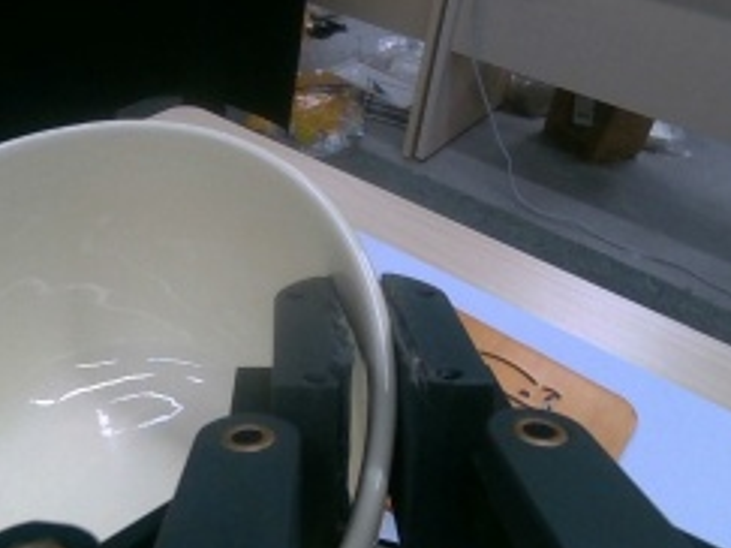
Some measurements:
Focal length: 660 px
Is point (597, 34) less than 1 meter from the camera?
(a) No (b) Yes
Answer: a
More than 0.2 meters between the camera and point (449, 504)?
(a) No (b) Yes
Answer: a
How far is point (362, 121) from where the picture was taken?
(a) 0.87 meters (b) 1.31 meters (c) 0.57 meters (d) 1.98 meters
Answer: d
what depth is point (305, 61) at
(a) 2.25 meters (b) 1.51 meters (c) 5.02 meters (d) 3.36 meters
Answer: a
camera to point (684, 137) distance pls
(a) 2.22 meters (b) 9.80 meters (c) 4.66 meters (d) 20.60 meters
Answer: a
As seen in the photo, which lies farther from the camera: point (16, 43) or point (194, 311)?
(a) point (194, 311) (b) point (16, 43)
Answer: b
